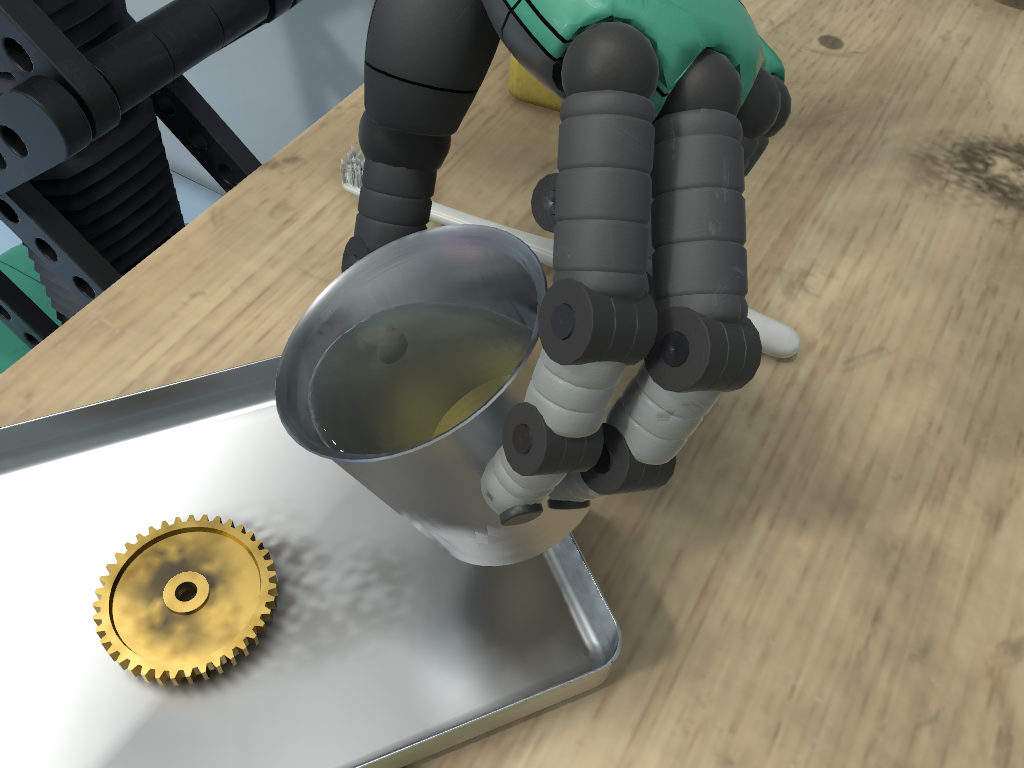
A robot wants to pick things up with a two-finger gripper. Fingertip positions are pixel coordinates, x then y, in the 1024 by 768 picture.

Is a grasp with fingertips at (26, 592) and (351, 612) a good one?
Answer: Yes

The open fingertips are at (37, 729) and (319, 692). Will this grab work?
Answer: No

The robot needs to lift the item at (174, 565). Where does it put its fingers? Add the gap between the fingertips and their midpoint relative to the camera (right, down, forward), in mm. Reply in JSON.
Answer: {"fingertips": [[59, 662], [306, 544]], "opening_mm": 70, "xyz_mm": [-90, 60, 255]}

